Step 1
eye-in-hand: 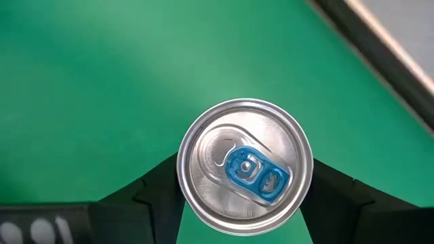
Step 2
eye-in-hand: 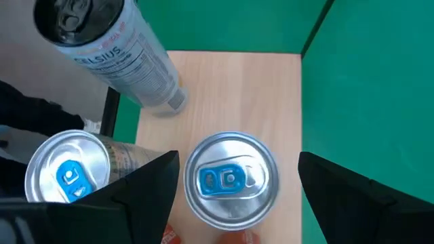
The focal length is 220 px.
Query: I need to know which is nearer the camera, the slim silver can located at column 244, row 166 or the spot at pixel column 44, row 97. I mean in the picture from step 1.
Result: The slim silver can located at column 244, row 166.
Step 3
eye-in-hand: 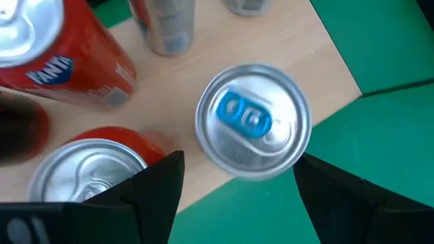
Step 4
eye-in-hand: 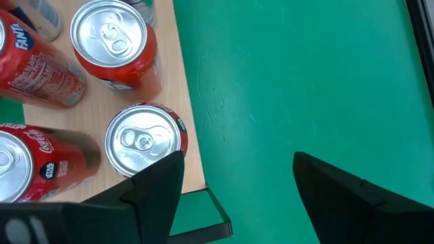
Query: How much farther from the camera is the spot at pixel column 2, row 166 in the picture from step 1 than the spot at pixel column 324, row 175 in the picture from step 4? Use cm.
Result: 19.0 centimeters.
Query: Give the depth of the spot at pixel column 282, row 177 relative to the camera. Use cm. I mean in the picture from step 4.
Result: 34.4 centimeters.
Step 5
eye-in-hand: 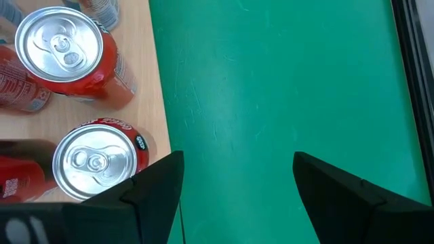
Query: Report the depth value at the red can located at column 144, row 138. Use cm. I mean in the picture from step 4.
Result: 15.9 centimeters.
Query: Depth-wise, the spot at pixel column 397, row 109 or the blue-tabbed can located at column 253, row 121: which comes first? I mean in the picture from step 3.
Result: The blue-tabbed can located at column 253, row 121.
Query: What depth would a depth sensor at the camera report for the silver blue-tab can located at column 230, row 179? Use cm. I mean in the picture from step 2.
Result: 11.9 centimeters.
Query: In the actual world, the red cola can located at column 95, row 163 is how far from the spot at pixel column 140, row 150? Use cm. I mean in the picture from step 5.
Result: 3.1 centimeters.
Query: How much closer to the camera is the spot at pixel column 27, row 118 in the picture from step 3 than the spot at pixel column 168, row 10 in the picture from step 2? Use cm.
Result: 19.3 centimeters.
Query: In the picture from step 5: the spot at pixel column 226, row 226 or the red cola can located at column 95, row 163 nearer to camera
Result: The red cola can located at column 95, row 163.
